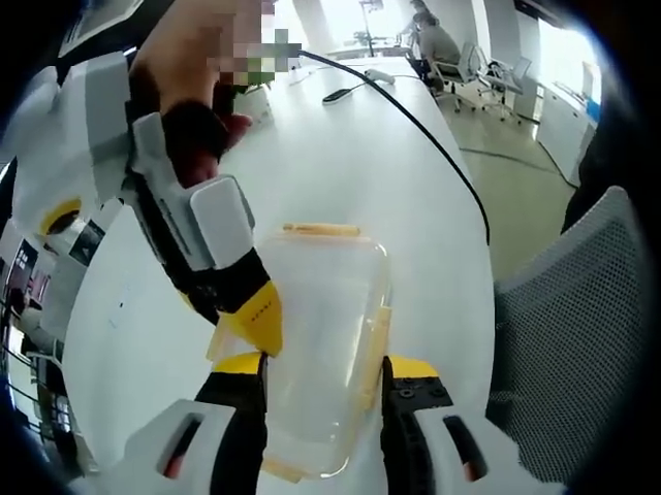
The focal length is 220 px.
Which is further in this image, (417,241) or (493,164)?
(493,164)

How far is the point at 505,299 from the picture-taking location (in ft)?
0.544

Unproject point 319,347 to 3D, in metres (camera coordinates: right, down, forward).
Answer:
(-0.008, 0.088, 0.195)

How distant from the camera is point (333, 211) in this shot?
284 millimetres

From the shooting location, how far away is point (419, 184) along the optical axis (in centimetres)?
27.6

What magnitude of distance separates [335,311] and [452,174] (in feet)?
0.850

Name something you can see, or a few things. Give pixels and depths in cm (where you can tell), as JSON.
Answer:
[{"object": "white desk", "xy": [341, 155], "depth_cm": 35.4}, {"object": "container", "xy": [320, 340], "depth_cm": 19.8}, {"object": "mesh chair", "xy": [578, 340]}, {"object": "black cable", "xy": [422, 128]}]

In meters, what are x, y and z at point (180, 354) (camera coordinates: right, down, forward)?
(-0.196, 0.132, 0.219)

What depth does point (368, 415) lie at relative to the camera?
15.0 cm

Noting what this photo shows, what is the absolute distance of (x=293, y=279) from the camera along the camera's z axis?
0.793 ft

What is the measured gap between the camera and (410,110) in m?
0.413

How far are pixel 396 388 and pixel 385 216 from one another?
0.217 metres

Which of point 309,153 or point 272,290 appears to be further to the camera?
point 309,153

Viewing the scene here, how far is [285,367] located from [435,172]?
321 millimetres

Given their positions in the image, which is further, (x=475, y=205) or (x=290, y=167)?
(x=290, y=167)

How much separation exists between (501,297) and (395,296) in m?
0.120

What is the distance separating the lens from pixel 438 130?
0.347 metres

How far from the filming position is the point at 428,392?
6.5 cm
